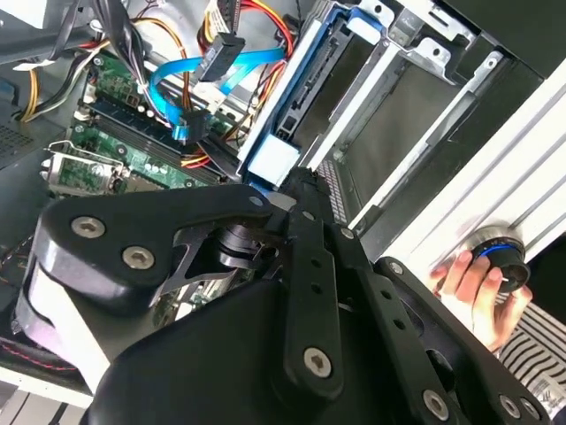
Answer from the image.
estimated depth of point (357, 204) ... 27.5 centimeters
point (91, 322) camera range ... 6.4 centimeters
point (263, 143) camera distance ... 20.2 centimeters
closer to viewer point (156, 14) vs point (32, 39) ... point (32, 39)
depth diff point (107, 54) - point (222, 318) ... 24.0 centimeters
Distance (point (263, 143), point (357, 204)) ... 10.7 centimeters
